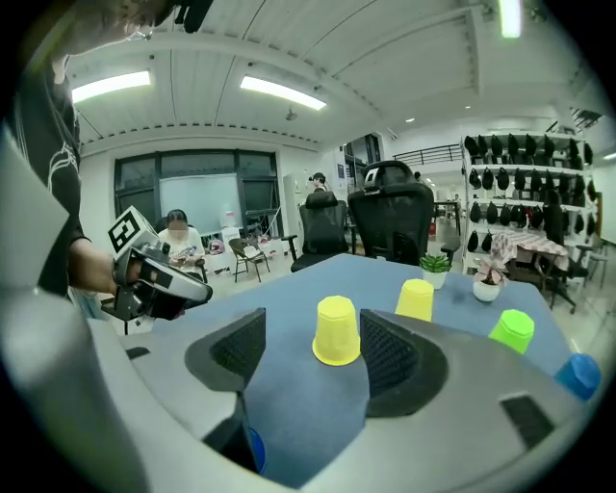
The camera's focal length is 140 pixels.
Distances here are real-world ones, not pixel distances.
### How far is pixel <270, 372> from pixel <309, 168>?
4.12m

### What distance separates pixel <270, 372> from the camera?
0.16m

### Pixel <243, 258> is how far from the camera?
2.11m

